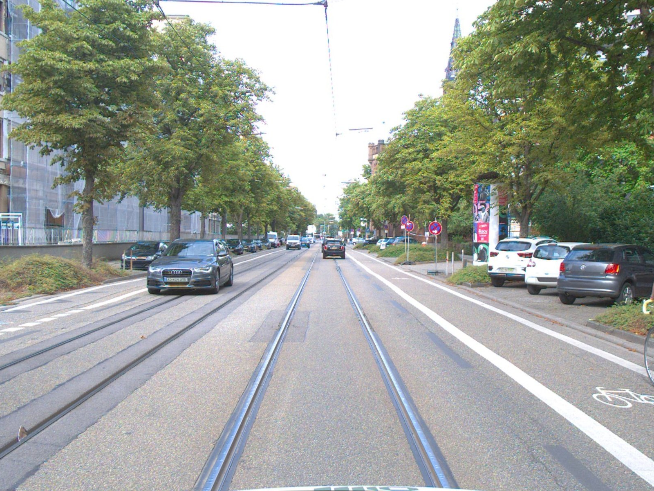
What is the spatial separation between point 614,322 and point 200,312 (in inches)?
309

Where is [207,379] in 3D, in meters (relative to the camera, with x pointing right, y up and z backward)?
(-1.28, -1.37, -7.08)

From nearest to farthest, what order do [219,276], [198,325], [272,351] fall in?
[272,351], [198,325], [219,276]

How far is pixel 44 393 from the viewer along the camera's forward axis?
6508 mm

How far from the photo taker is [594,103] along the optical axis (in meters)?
17.2

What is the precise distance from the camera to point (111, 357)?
8332 mm

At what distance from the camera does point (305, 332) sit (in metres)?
10.7

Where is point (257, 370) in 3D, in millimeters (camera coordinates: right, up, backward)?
(-796, -1369, -7603)

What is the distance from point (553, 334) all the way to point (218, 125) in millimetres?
26127

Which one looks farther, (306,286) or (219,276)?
(306,286)

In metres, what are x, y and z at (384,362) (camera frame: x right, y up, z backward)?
(0.72, -1.41, -8.36)

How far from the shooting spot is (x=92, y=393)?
21.6ft

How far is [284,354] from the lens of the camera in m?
8.69

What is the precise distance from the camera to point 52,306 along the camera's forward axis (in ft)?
51.0

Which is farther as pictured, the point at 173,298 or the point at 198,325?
the point at 173,298

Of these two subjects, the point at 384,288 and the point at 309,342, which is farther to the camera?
the point at 384,288

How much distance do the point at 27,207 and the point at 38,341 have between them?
38.6 m

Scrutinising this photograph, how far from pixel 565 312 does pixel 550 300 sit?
3.12 m

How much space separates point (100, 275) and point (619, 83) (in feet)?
58.7

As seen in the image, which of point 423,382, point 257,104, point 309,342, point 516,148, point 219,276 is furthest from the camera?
point 257,104

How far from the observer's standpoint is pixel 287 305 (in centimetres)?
1500

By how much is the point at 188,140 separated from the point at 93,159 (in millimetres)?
11416

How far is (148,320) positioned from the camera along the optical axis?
12.1 metres
